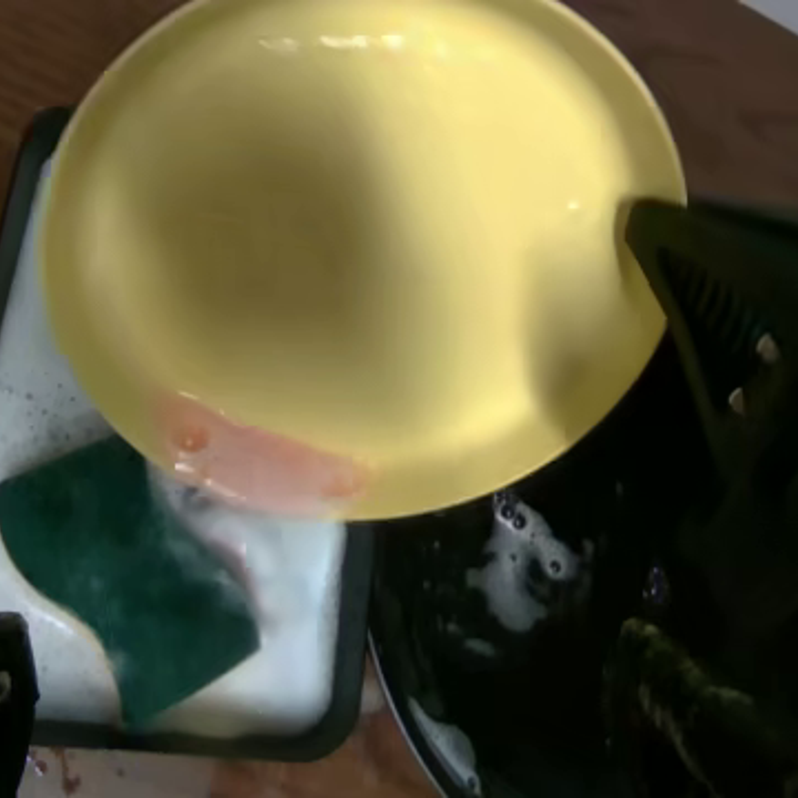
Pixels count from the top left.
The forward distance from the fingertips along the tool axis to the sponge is 172 mm.
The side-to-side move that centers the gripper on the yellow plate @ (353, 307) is 11 mm to the right.
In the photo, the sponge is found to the left of the gripper.
